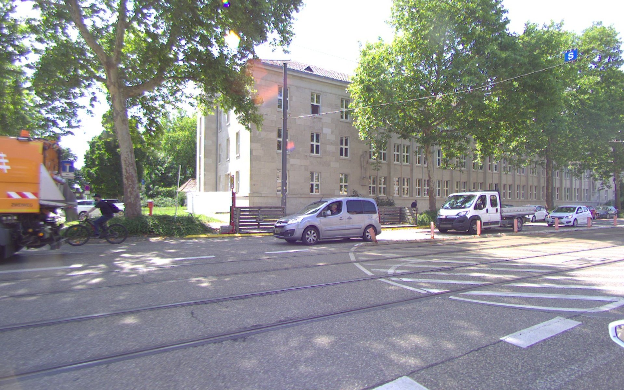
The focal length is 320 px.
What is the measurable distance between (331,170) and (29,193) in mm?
24290

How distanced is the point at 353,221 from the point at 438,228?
7.78m

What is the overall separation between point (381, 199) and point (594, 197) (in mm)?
54015

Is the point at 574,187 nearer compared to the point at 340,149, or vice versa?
the point at 340,149

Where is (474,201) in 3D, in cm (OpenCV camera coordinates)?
(823, 23, 1650)

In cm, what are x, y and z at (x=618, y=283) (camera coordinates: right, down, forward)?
(570, 155, 599)

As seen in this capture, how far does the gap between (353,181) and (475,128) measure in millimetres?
11838

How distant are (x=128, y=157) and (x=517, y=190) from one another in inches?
1951

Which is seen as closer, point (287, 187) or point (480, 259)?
point (480, 259)

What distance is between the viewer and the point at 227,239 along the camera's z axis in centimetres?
1303

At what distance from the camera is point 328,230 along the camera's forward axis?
11886 mm

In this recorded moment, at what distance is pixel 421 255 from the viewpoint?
29.3 ft

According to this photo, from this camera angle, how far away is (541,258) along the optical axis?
8.58 metres

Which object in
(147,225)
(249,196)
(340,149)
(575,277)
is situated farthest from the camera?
(340,149)

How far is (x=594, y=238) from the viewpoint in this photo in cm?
1365

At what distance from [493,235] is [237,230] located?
12.0 m

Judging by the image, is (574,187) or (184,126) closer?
(574,187)

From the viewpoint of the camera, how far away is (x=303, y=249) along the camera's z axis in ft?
32.0

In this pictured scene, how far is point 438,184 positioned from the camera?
3835 cm

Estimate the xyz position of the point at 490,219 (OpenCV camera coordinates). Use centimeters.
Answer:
(942, 112, 1708)

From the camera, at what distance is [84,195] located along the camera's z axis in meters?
10.1

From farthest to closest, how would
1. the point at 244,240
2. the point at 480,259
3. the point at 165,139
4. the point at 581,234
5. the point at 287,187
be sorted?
the point at 165,139 → the point at 287,187 → the point at 581,234 → the point at 244,240 → the point at 480,259

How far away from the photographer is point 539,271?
702 cm
